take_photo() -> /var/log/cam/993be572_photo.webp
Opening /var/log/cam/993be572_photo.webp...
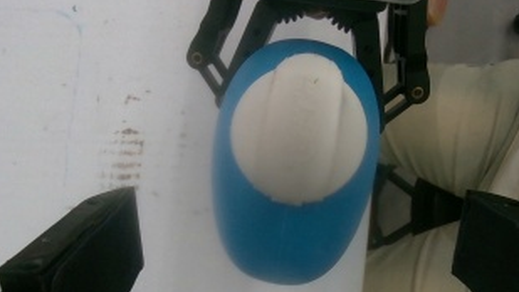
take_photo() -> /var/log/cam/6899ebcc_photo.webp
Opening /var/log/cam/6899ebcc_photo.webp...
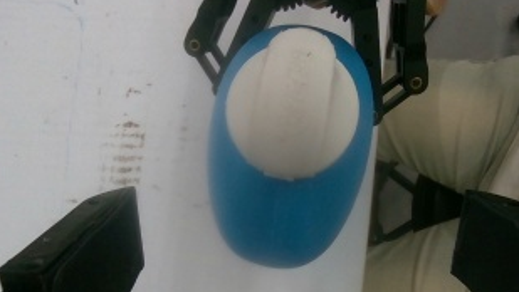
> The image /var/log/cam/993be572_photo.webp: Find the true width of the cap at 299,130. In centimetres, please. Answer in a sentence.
A grasp on the cap at 299,130 requires a jaw opening of about 3.6 cm.
